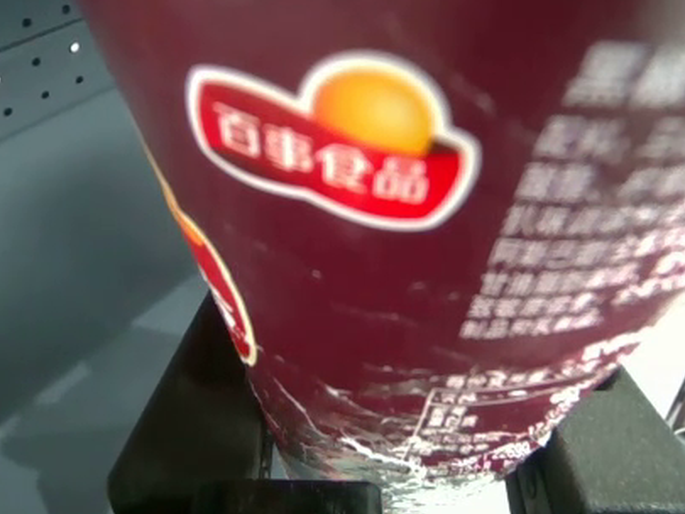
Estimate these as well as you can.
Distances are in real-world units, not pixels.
Question: What is the Euclidean distance between the spot at pixel <51, 229> and the spot at pixel <114, 318>?
Answer: The distance is about 0.068 meters.

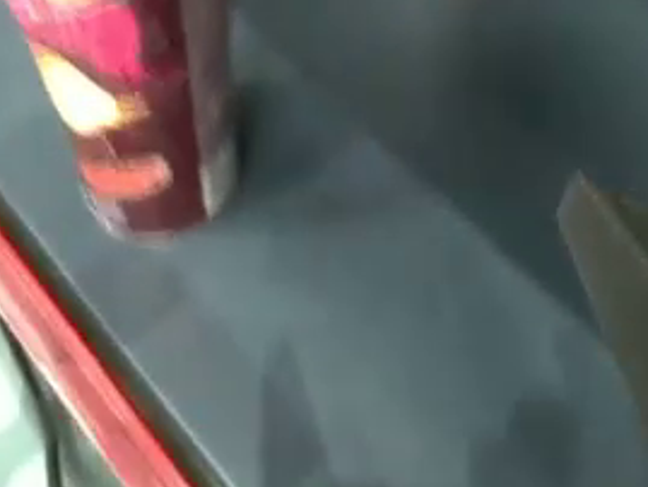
Question: What is the Euclidean distance between the spot at pixel <186, 425> and the spot at pixel <181, 379>?
Answer: The distance is about 0.017 meters.

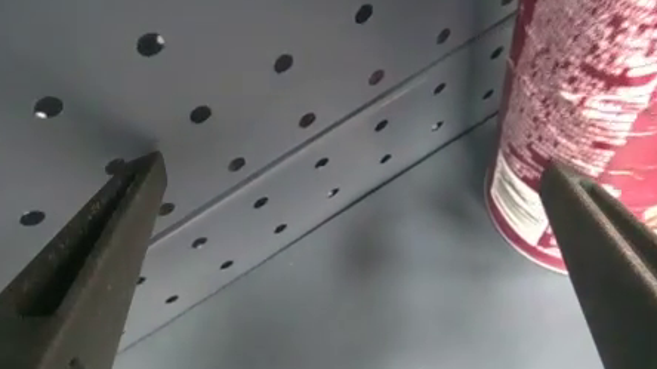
Question: What is the Euclidean distance between the spot at pixel <64, 14> and the spot at pixel <8, 12>?
Answer: The distance is about 0.009 meters.

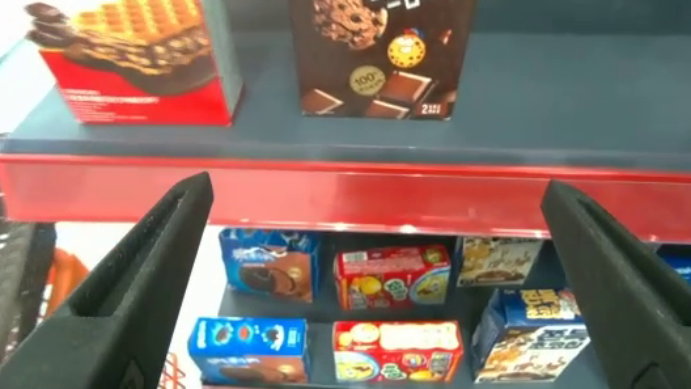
Question: What is the Euclidean distance between the spot at pixel <258, 163> and the spot at pixel <407, 178>?
Answer: The distance is about 0.082 meters.

